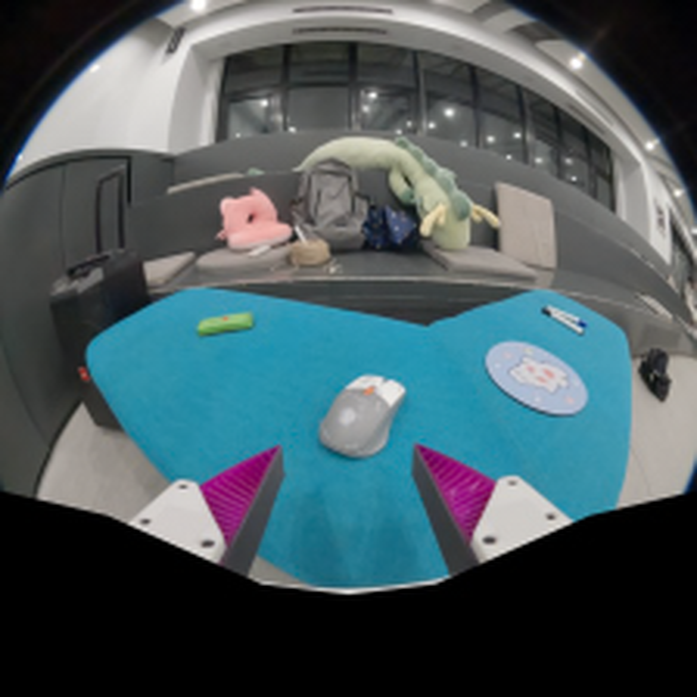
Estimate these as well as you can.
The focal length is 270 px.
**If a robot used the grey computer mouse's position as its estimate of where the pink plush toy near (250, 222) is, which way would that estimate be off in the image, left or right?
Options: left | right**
right

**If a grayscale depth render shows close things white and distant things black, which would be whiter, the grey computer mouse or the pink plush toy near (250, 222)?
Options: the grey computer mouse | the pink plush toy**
the grey computer mouse

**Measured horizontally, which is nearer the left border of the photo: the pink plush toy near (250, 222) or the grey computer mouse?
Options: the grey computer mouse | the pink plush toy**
the pink plush toy

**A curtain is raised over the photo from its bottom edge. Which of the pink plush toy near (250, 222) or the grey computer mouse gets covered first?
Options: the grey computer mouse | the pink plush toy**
the grey computer mouse

